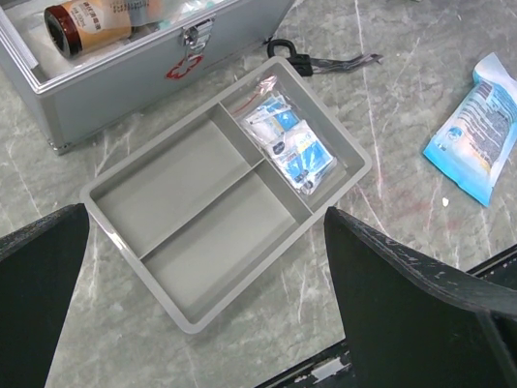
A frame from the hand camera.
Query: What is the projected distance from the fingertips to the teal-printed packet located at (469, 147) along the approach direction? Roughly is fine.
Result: 24 centimeters.
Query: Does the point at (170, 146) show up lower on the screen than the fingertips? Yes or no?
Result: No.
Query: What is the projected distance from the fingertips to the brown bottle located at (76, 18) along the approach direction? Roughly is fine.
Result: 23 centimeters.
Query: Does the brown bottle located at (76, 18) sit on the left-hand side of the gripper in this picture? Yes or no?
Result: Yes.
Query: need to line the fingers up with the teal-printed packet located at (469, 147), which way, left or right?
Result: Right.
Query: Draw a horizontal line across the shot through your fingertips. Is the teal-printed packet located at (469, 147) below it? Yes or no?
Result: No.
